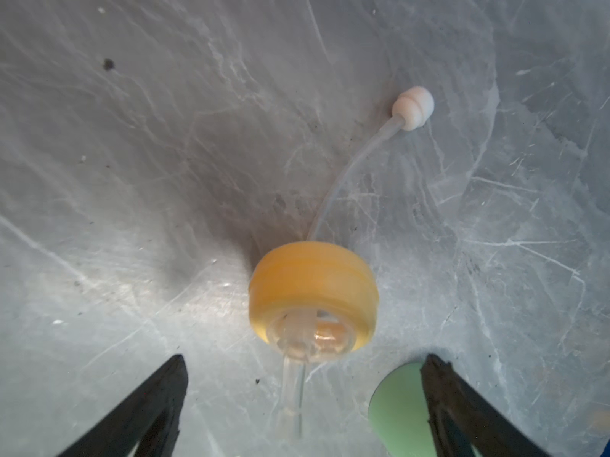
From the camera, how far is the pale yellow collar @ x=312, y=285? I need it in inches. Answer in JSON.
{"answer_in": 4.0}

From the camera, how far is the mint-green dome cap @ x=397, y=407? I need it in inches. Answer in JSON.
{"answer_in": 6.8}

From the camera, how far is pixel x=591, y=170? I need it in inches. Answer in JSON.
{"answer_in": 7.7}

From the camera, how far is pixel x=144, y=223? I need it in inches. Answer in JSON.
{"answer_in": 4.6}

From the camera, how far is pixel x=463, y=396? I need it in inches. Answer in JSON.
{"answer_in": 2.9}

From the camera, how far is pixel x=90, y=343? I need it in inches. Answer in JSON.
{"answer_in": 4.8}

